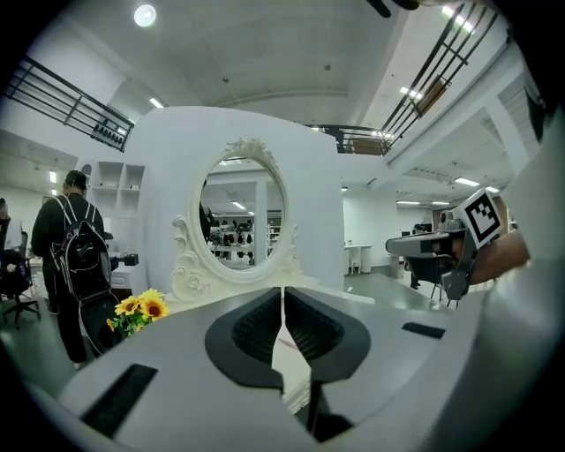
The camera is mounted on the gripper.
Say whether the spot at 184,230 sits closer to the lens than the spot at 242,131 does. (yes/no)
yes

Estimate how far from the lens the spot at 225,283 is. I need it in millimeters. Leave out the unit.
506

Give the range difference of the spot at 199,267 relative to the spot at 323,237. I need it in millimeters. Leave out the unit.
-516

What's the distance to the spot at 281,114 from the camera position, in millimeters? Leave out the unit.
4225

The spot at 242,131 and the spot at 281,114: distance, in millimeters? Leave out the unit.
4406

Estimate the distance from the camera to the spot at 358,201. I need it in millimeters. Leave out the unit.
3737

